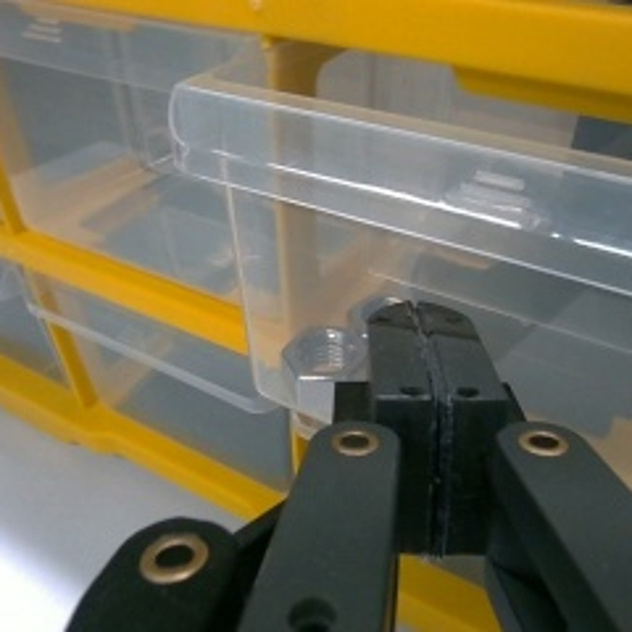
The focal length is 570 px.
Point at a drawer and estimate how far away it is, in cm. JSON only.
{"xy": [193, 412], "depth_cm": 23.7}
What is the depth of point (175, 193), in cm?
16.5
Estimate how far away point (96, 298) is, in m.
0.20
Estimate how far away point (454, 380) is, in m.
0.09
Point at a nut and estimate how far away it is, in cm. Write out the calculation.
Pixel: (325, 354)
Edge pixels: (295, 402), (342, 329)
Size in pixels = sqrt((342 - 295)**2 + (402 - 329)**2) = 87 px
Physical size ~ 2.0 cm
Distance = focal length * physical size / size in pixels = 570 * 2.0 / 87 = 13.1 cm
